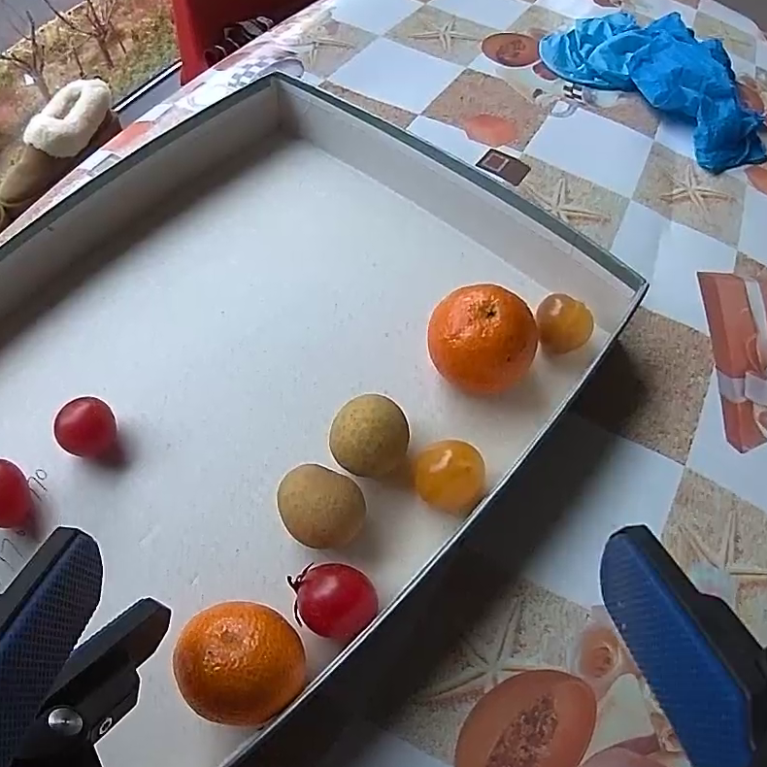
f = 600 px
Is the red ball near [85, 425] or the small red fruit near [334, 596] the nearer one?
small red fruit
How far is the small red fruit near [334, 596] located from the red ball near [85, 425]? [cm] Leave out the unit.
10.3
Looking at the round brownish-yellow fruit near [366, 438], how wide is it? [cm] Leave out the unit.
2.5
